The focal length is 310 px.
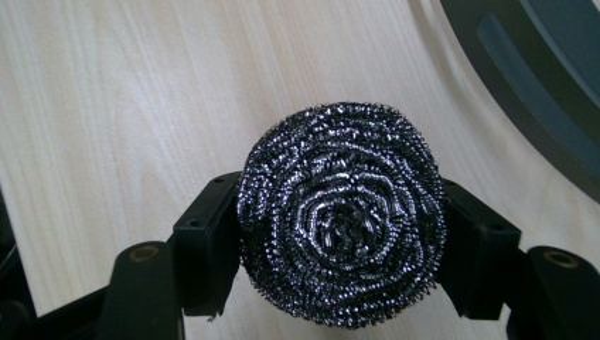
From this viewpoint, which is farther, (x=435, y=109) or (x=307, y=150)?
(x=435, y=109)

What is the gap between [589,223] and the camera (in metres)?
0.15

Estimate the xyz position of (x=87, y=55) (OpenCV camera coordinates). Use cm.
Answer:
(-10.6, -5.7, 15.2)

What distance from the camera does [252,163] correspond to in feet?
0.24

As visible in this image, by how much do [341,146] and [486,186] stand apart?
4.41 inches

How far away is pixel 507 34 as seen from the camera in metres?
0.12

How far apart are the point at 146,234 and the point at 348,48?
133 mm

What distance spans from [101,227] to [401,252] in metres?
0.14

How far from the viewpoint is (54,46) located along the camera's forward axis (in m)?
0.15

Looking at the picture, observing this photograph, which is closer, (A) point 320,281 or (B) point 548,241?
(A) point 320,281

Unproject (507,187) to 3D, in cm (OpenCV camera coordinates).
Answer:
(10.0, 0.9, 14.7)

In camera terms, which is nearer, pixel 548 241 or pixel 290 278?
pixel 290 278

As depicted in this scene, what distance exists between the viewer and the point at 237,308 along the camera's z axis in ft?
0.47

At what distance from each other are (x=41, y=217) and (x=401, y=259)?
0.17 m

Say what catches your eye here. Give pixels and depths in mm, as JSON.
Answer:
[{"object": "steel scourer", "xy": [341, 213], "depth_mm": 68}]

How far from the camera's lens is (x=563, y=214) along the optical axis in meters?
0.15

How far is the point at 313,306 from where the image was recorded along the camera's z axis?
0.07 metres

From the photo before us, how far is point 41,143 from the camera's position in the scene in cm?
15.0
